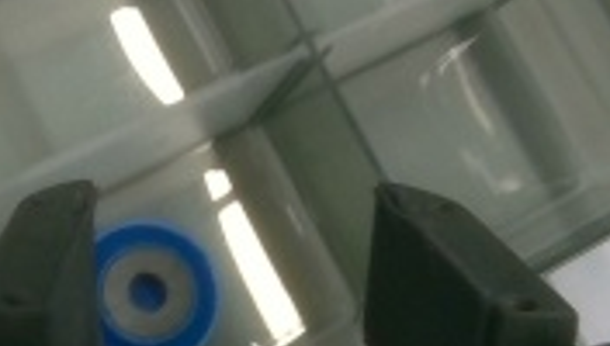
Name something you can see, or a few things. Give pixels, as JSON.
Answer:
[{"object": "small ring", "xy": [154, 299]}]

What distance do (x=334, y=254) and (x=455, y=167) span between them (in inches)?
1.47

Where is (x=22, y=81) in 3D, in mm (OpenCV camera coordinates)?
(-58, -19, 148)

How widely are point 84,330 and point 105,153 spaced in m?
0.038

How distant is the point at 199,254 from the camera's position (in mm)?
143

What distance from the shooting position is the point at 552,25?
7.33 inches

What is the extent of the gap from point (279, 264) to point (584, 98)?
8.2 centimetres

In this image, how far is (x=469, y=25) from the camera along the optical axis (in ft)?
0.594

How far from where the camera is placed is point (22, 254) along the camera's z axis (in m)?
0.076

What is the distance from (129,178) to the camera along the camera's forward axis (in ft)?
0.488

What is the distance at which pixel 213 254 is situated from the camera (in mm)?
153

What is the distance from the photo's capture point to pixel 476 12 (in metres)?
0.181

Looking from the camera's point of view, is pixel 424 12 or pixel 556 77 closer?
pixel 424 12

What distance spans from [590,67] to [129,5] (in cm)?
10.6

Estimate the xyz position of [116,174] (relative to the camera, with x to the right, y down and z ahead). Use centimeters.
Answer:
(-3.6, 0.0, 14.0)

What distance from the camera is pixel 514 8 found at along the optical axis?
184 millimetres

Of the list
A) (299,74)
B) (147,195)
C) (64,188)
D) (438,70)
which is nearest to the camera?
(64,188)

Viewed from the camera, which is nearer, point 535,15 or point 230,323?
point 230,323
